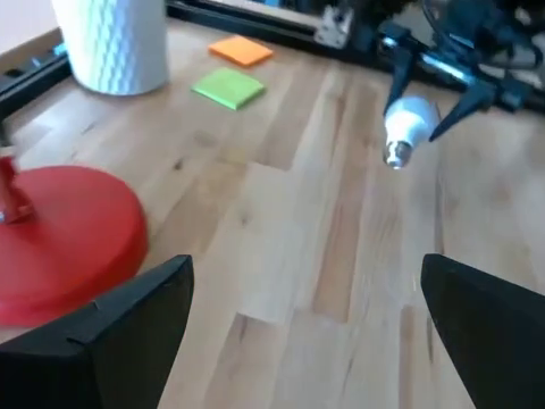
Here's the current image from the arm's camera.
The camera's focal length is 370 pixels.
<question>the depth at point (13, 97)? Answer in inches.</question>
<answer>approximately 16.5 inches</answer>
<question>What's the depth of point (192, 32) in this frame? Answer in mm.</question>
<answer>approximately 636 millimeters</answer>
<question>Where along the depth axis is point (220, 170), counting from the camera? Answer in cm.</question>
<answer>approximately 40.1 centimeters</answer>
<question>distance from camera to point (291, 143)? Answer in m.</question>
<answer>approximately 0.452 meters</answer>
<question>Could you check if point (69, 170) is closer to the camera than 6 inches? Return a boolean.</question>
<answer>false</answer>
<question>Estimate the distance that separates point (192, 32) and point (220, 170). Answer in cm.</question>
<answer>approximately 36.0 centimeters</answer>
